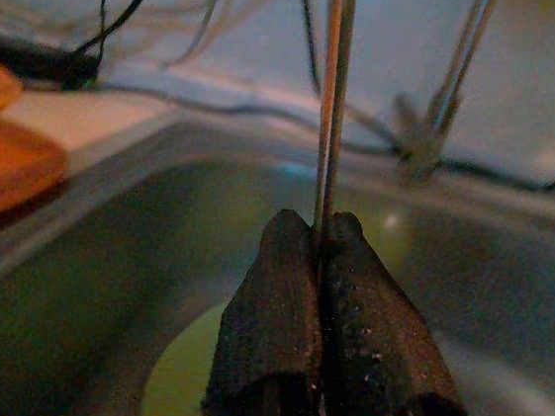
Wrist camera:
### How far from the camera would you say pixel (338, 273) is? In centimetres, please. Answer in JSON.
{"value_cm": 7.2}

### Estimate, in the real 3D scene, the distance from pixel (338, 273) to pixel (226, 154). In centimetres, please. Answer in JSON.
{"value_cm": 31.6}

### What's the distance to pixel (226, 154) from the camera position? In centimetres, please. Answer in JSON.
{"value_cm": 37.6}

### From where this photo was taken, how far away is pixel (455, 227)? In centimetres, please. Answer in JSON.
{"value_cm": 37.6}

